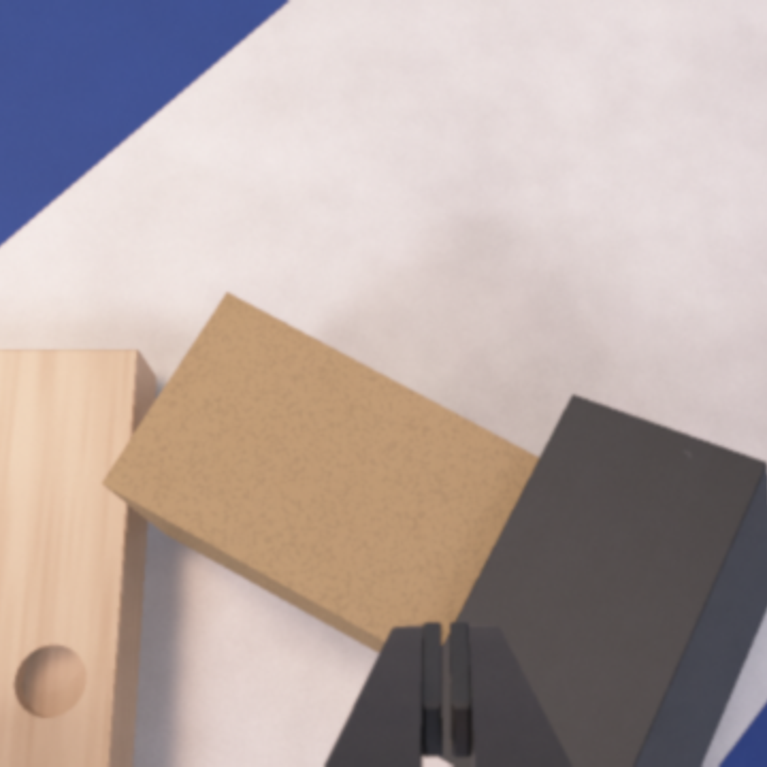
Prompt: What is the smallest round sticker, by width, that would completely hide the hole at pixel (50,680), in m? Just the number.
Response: 0.018

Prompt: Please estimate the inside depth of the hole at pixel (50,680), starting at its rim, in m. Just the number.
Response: 0.007

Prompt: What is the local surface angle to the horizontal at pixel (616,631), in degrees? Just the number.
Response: 24

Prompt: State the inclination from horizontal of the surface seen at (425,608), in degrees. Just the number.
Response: 0

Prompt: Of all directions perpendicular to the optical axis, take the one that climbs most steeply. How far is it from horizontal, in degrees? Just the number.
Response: 17

